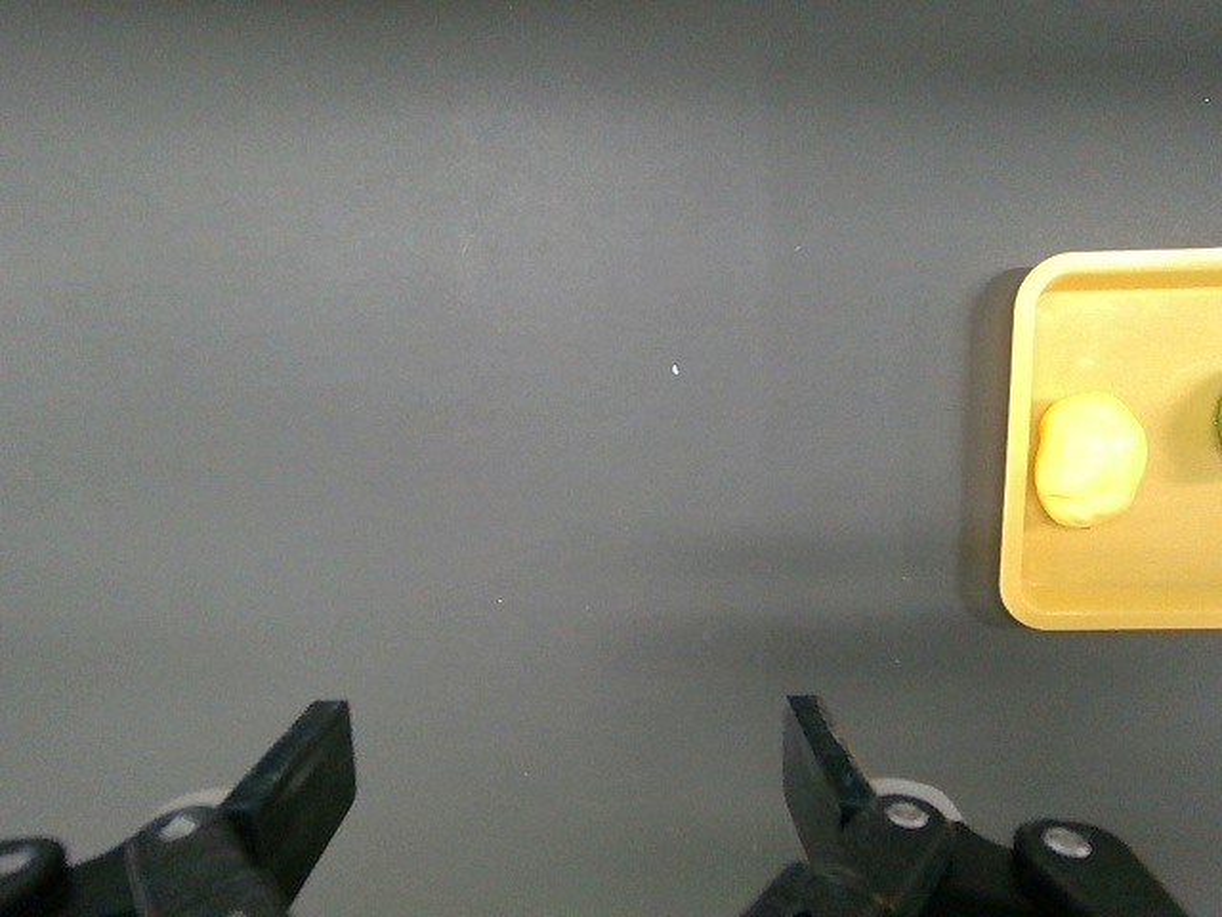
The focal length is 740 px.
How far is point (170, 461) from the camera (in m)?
0.568
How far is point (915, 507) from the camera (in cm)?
54.8
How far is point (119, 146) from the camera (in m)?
0.535
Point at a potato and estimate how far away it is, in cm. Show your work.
Location: (1089, 459)
Opposite edges: (1091, 396), (1091, 526)
Size in pixels = 526 - 396 = 130 px
Physical size: about 8.7 cm
Distance from the camera = focal length * physical size / size in pixels = 740 * 8.7 / 130 = 49.5 cm
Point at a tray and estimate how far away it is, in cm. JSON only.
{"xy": [1125, 583], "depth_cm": 54.5}
